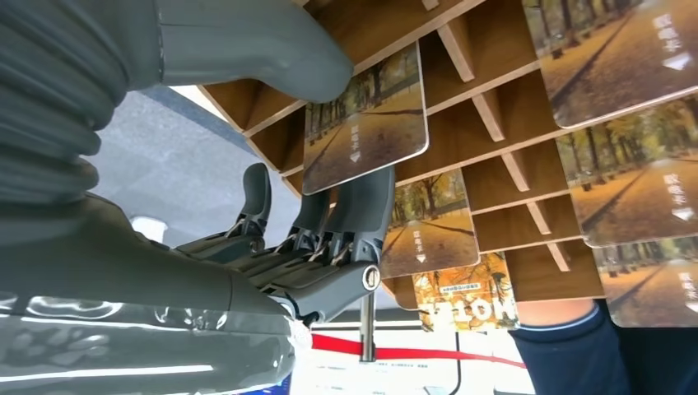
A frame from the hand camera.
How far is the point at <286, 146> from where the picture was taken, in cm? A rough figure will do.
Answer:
19 cm
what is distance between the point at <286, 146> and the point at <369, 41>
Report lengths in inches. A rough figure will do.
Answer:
3 in
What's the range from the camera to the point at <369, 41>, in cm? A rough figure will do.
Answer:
13 cm
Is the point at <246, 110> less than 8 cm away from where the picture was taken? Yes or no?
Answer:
No
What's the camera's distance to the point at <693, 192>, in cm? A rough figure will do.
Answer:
12 cm
